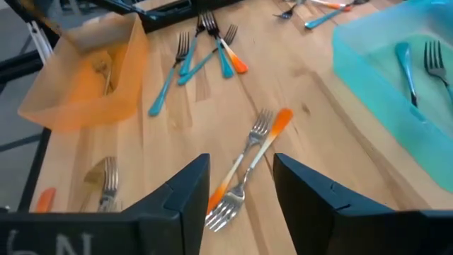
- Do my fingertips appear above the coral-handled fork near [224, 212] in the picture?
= yep
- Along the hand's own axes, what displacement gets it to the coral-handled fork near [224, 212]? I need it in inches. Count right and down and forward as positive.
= -0.5, 5.6, 5.1
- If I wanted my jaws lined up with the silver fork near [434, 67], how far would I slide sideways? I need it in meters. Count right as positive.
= 0.294
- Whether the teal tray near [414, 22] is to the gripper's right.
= yep
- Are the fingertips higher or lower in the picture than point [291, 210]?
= higher
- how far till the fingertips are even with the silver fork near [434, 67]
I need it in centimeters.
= 24.5
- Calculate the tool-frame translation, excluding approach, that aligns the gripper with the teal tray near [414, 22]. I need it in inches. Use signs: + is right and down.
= 11.3, -3.2
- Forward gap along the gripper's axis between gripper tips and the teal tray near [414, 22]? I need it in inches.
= 11.7
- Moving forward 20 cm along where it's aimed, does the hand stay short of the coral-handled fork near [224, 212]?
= nope
